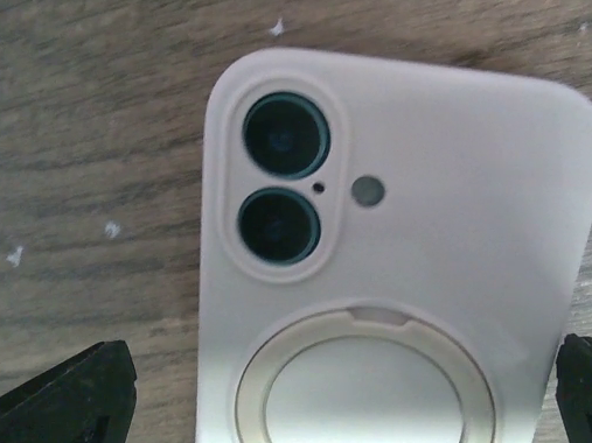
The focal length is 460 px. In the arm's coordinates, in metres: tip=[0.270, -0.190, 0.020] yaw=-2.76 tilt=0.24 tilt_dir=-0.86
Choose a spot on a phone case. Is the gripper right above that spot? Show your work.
Phone case: pixel (392, 352)
Going straight down, the gripper lands at: (345, 364)
Gap right in the image: about 0.010 m
Gap up in the image: about 0.003 m
Image right, in the arm's axes = (cos(yaw), sin(yaw)) = (cos(-2.76), sin(-2.76)) = (-0.928, -0.372)
Image up, in the arm's axes = (-sin(yaw), cos(yaw)) = (0.372, -0.928)
Move = gap right * image right + gap up * image up = 0.010 * (-0.928, -0.372) + 0.003 * (0.372, -0.928) = (-0.008, -0.007) m
New position = tip + move = (0.270, -0.190) + (-0.008, -0.007) = (0.262, -0.197) m
Distance to move = sqrt((-0.008)^2 + (-0.007)^2) = 0.011 m
Lined up (within 0.02 m)? 0.011 < 0.02, so yes
